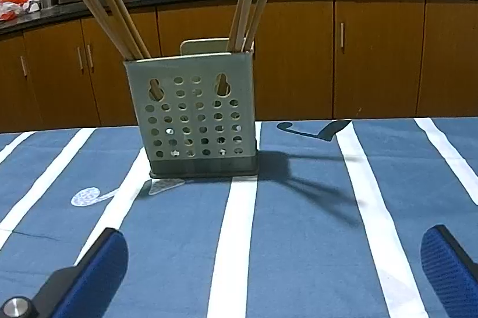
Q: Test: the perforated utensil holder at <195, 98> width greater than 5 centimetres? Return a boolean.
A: True
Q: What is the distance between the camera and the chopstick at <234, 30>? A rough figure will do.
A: 32 centimetres.
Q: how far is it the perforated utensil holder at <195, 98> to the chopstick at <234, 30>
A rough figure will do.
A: 8 centimetres.
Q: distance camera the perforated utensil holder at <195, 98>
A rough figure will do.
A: 36 centimetres.
